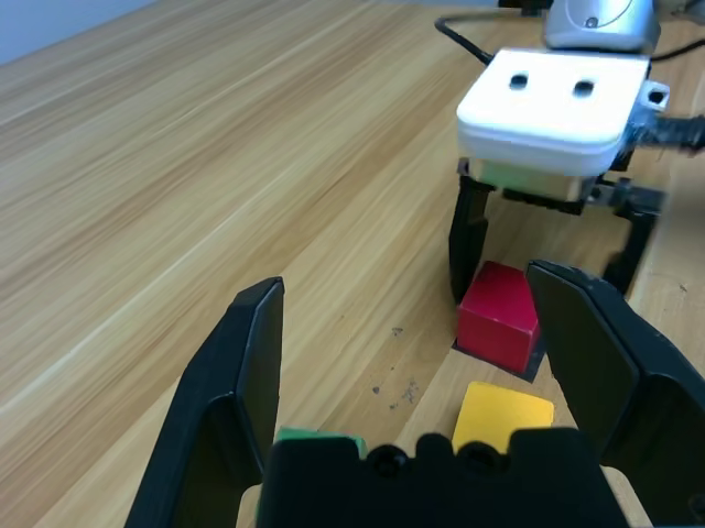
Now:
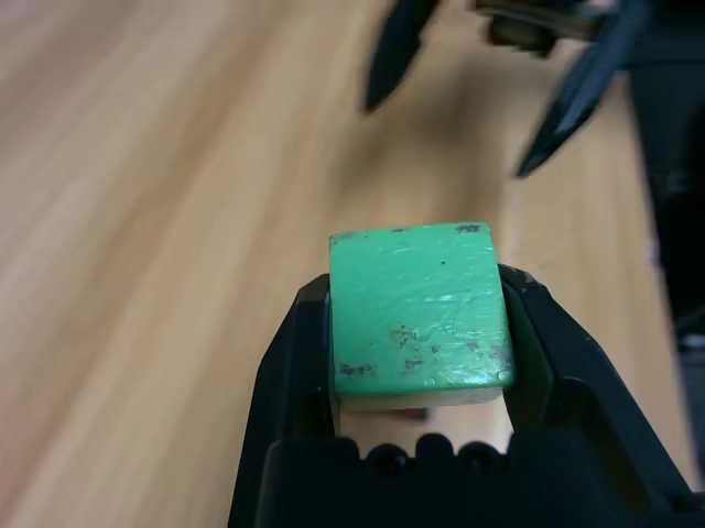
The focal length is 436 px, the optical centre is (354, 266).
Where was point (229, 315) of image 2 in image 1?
[380, 270]
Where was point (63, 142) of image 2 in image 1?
[287, 141]
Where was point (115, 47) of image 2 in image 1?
[336, 87]
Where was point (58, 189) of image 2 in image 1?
[277, 169]
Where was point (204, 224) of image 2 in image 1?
[375, 207]
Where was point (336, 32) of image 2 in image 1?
hidden
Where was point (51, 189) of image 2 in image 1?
[272, 168]
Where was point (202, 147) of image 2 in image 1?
[385, 157]
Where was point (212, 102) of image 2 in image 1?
[399, 129]
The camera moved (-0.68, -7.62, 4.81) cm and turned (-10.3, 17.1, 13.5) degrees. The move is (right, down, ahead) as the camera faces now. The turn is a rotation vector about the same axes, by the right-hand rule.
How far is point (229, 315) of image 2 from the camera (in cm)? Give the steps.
In image 1: (380, 270)
Lens distortion: small
With the camera's turn undone = (380, 270) rotated by (10.3, -17.1, -13.5) degrees = (239, 199)
Parallax in y = 199 - 315 = -116 px
Pixels from centre = 199 - 266 = -67 px
Depth = (focal length × move down - pixels from centre × move ahead) / parallax = (436 × (-7.62) - (-67) × 4.81) / (-116) = (-3322.32 - (-322.27)) / (-116) = -3000.05 / (-116) = 25.9 cm
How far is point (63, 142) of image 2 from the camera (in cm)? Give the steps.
In image 1: (287, 141)
Lens distortion: small
With the camera's turn undone = (287, 141) rotated by (10.3, -17.1, -13.5) degrees = (88, 71)
Parallax in y = 71 - 142 = -71 px
Pixels from centre = 71 - 266 = -195 px
Depth = (focal length × move down - pixels from centre × move ahead) / parallax = (436 × (-7.62) - (-195) × 4.81) / (-71) = (-3322.32 - (-937.95)) / (-71) = -2384.37 / (-71) = 33.6 cm
